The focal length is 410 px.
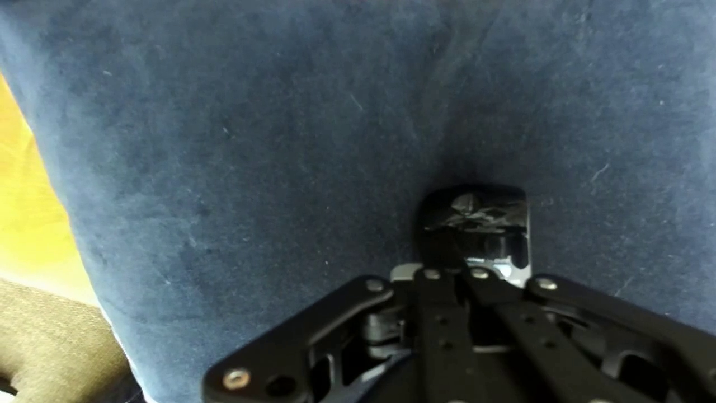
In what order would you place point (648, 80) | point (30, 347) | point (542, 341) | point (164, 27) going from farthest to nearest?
point (30, 347), point (648, 80), point (164, 27), point (542, 341)

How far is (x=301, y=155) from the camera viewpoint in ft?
0.53

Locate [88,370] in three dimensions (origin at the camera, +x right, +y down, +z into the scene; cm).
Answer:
(-31.6, 19.4, 47.8)

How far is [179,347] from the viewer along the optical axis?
7.49 inches

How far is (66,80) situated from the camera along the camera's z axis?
0.15 meters

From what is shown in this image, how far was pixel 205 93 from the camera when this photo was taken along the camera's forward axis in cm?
15.4

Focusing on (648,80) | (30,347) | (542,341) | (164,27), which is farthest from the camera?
(30,347)

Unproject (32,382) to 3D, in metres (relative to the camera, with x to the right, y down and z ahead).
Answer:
(-0.366, 0.200, 0.459)

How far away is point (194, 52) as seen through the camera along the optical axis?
152mm

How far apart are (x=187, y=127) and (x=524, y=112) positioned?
135 mm

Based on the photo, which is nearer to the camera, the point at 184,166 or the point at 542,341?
the point at 542,341

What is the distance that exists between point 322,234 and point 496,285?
7.3 centimetres

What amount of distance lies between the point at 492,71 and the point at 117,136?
0.490 ft

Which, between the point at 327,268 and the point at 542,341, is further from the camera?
the point at 327,268

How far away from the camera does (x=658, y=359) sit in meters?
0.10

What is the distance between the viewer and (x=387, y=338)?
12.4 centimetres

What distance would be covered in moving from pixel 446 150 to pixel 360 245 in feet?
0.17

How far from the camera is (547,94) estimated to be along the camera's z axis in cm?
17.1

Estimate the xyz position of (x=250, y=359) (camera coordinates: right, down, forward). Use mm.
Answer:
(-24, 34, 91)

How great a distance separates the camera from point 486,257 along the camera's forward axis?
16.4 cm

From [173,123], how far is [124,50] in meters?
0.03

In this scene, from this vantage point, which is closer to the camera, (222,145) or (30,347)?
(222,145)

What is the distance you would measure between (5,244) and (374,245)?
0.874 feet
